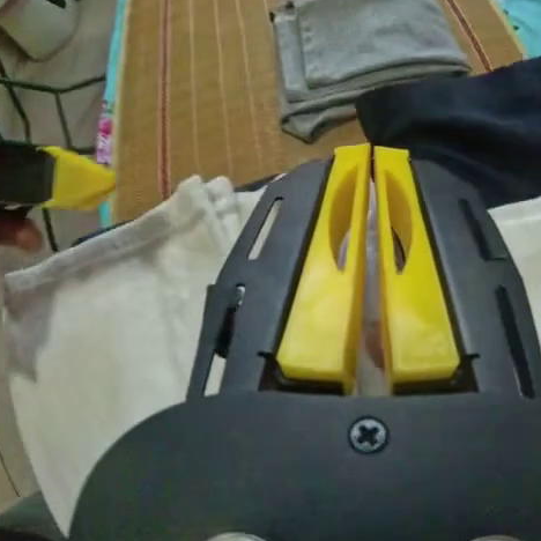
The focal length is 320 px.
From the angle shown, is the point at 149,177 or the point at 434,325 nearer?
the point at 434,325

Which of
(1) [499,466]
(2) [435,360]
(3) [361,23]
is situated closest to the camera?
(1) [499,466]

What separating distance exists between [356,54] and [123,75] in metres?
0.47

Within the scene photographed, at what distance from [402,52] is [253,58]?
25.7 cm

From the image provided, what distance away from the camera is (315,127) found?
1.431 ft

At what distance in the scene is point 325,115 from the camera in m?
0.43

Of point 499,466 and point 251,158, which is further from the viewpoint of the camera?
point 251,158

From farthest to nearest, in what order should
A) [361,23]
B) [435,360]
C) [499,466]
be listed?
[361,23] > [435,360] > [499,466]

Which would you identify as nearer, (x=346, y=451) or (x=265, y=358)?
(x=346, y=451)

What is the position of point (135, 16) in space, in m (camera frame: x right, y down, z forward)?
(-0.355, -0.533, 0.584)

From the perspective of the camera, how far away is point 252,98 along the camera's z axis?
0.48 m

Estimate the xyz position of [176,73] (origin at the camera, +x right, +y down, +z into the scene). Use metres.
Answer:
(-0.195, -0.342, 0.528)

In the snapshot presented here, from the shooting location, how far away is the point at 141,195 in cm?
52.5

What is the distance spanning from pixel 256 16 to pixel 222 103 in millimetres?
199

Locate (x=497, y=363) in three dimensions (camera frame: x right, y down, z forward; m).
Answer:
(0.045, 0.022, 0.056)

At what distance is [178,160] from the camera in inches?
19.96

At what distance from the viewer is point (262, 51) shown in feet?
1.58

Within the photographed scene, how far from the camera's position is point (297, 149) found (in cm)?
45.1

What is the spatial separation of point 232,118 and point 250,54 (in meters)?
0.13

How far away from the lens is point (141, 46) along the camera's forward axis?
563 mm

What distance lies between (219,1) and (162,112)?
10.56 inches

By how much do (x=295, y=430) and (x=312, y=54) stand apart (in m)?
0.50

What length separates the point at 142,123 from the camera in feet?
1.77
